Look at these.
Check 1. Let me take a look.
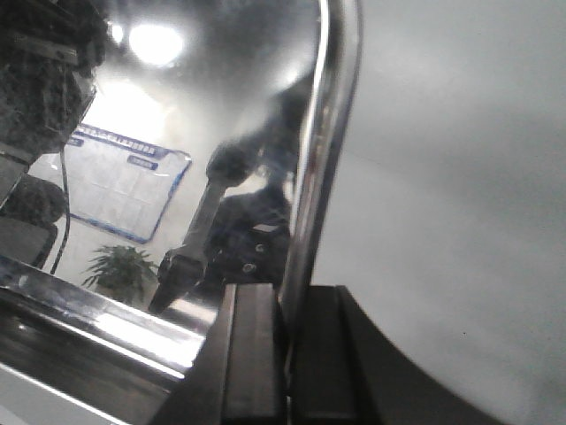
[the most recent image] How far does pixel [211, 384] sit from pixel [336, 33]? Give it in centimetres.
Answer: It's about 14.6 centimetres.
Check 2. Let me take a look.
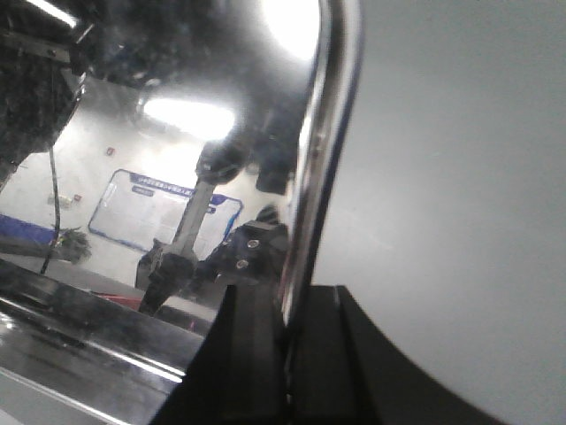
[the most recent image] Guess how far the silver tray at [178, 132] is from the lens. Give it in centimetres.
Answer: Around 20.1 centimetres.
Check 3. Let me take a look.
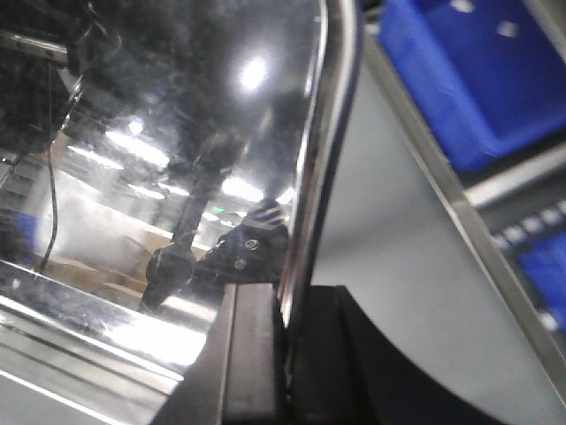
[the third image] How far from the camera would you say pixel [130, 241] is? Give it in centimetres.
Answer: Around 18.7 centimetres.
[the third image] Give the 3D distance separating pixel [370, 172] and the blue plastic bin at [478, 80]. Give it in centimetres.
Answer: 29.6 centimetres or so.
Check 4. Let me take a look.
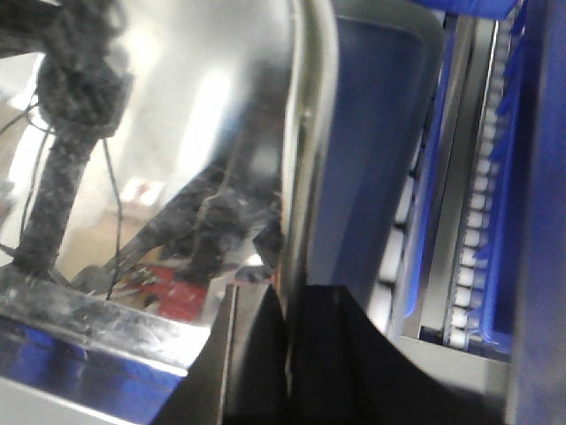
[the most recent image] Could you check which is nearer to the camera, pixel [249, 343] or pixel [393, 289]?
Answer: pixel [249, 343]
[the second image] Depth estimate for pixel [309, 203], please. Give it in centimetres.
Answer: Close to 18.8 centimetres.
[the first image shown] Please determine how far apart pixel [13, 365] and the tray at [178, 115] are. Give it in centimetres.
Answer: It comes to 11.9 centimetres.
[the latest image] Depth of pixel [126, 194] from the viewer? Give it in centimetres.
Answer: I'd estimate 23.7 centimetres.
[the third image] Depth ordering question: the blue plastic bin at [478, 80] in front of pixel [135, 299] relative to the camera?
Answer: No
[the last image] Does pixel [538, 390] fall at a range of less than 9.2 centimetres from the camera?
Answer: No
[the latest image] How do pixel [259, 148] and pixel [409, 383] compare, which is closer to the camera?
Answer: Pixel [409, 383] is closest.
